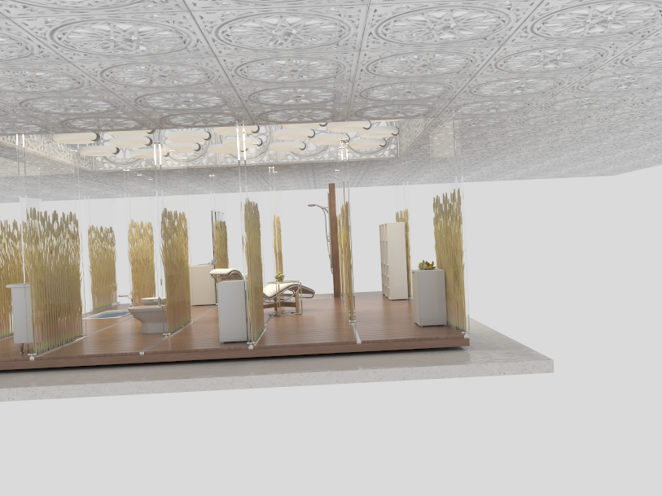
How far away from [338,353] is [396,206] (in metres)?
7.01

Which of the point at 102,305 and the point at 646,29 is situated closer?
the point at 646,29

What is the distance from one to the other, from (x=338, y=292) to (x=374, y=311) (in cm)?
356

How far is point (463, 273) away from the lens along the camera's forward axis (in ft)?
27.7

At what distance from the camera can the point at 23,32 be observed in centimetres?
532

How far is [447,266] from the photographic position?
9.17m

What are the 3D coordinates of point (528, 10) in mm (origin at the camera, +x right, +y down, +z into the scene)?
(1452, -1747, 5300)

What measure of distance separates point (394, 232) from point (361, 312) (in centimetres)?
251

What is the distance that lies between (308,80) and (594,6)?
9.72ft

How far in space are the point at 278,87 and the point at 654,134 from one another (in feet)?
26.7

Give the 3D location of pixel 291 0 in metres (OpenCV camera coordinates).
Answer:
(-0.26, -1.66, 4.85)

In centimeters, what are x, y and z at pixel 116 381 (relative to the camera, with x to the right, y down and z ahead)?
(-219, 137, 741)

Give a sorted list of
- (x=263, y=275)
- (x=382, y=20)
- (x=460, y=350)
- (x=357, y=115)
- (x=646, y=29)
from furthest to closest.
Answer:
(x=263, y=275) → (x=357, y=115) → (x=460, y=350) → (x=646, y=29) → (x=382, y=20)

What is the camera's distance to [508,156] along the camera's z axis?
15.2 metres

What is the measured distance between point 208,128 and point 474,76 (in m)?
8.29

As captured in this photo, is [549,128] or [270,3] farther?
[549,128]

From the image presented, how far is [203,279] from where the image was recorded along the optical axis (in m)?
14.6

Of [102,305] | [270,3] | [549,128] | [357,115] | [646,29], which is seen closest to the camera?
[270,3]

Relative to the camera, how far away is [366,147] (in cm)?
1442

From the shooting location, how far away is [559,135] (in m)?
12.2

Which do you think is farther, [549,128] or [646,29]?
[549,128]

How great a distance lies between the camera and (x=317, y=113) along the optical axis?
30.0ft

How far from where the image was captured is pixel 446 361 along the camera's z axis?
764 cm
